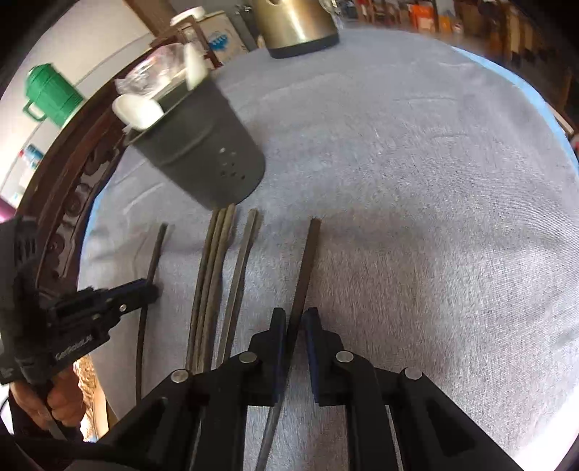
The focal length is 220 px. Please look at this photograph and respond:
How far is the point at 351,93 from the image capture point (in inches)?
7.60

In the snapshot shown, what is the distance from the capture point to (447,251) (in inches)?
4.38

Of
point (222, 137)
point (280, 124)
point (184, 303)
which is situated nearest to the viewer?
point (222, 137)

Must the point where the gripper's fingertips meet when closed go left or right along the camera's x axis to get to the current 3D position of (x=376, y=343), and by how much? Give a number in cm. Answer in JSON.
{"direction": "right", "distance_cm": 4.4}

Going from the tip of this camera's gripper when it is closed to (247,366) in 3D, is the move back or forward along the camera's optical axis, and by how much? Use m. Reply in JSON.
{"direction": "back", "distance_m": 0.057}

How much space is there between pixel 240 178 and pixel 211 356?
0.13 m

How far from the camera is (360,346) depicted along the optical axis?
4.40 inches

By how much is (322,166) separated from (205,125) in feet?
0.31

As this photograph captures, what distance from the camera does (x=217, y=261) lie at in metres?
0.16

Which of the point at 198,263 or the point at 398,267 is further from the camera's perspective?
the point at 198,263

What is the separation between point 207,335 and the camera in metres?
0.14

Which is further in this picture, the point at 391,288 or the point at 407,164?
the point at 407,164

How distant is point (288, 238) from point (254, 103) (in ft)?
0.72

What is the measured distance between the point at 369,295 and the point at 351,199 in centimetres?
6.6

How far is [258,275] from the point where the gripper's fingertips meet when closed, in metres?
0.04

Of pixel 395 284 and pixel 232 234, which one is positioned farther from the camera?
pixel 232 234

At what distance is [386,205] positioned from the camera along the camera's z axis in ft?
0.45

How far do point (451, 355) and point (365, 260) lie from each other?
0.08 meters

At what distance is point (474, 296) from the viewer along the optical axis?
0.10 m

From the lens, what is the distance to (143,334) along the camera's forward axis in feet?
0.55

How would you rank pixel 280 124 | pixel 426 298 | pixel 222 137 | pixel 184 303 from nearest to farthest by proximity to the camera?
1. pixel 426 298
2. pixel 222 137
3. pixel 184 303
4. pixel 280 124

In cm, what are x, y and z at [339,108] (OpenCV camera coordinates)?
(4.7, -14.9, 18.8)

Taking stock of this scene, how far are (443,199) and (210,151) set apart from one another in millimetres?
160

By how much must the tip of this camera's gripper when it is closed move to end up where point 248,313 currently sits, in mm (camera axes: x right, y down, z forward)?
(-30, 1, 11)

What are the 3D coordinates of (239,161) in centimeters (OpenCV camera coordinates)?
(-4.0, -7.0, 15.1)

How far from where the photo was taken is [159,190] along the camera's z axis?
0.24 meters

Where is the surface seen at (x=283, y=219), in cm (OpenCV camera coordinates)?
(-0.7, -2.6, 15.8)
